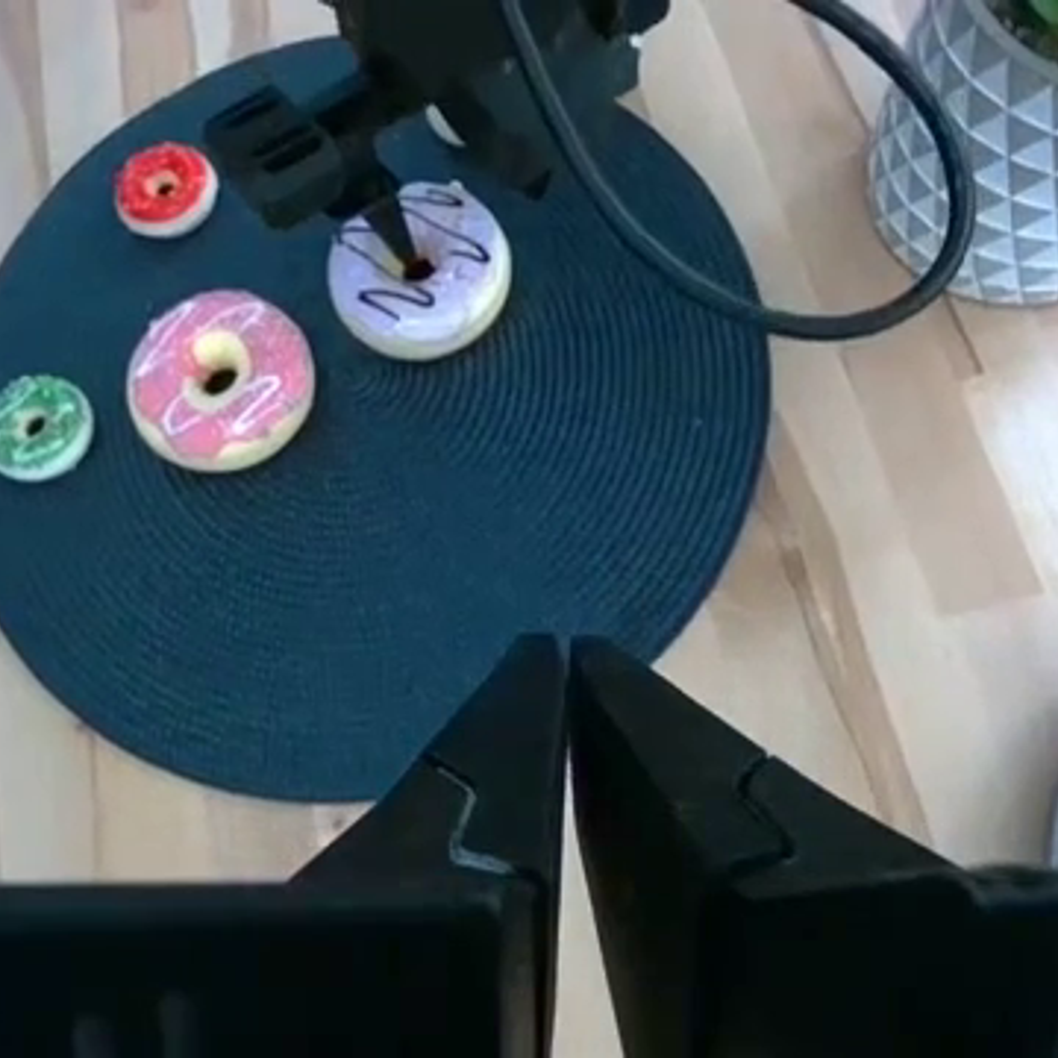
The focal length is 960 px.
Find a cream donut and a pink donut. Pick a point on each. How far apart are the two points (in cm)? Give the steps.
Cream donut: pixel (412, 318), depth ≈ 41.3 cm
Pink donut: pixel (221, 377), depth ≈ 43.5 cm
Gap in the image plane ≈ 9.1 cm
Depth gap = 43.5 − 41.3 = 2.2 cm
Distance = √(gap in the image plane² + depth gap²) = √(9.1² + 2.2²) = 9.4 cm
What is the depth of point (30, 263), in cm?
47.4
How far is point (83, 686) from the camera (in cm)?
40.6
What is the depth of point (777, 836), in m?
0.06
